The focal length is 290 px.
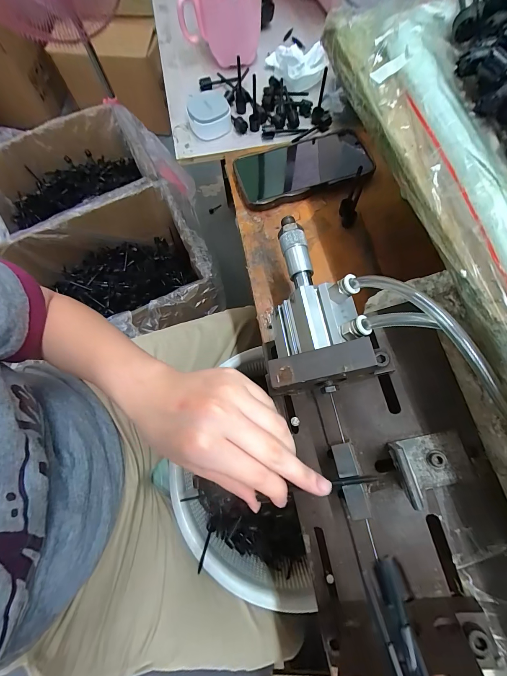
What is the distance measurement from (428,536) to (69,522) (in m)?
0.318

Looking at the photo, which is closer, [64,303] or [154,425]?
[154,425]

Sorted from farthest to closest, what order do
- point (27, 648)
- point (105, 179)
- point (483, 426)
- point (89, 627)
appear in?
1. point (105, 179)
2. point (89, 627)
3. point (27, 648)
4. point (483, 426)

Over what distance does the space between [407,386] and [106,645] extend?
0.426 meters

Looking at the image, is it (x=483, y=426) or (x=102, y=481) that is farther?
(x=102, y=481)

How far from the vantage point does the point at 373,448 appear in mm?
233

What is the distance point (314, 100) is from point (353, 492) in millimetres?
491

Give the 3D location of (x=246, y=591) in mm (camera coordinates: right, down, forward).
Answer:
(-10, 334, 383)

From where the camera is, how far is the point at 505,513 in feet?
0.651

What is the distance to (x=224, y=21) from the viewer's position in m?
0.405

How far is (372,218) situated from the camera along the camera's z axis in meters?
0.353

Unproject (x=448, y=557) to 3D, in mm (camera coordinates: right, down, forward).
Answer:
(136, 154, 203)

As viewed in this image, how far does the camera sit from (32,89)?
1205 millimetres

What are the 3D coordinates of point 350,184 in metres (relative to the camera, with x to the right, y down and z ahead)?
(0.113, -0.180, 0.339)

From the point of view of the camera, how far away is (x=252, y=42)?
45.8 centimetres

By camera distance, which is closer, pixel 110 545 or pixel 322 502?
pixel 322 502

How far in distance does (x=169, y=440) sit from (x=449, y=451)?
198mm

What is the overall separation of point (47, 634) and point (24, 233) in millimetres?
722

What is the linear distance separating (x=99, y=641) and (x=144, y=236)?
802 mm

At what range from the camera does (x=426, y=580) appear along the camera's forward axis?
0.203 meters

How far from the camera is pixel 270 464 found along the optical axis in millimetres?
184

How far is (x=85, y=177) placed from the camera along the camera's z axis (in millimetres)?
830

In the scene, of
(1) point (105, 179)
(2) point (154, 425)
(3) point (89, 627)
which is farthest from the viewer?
(1) point (105, 179)
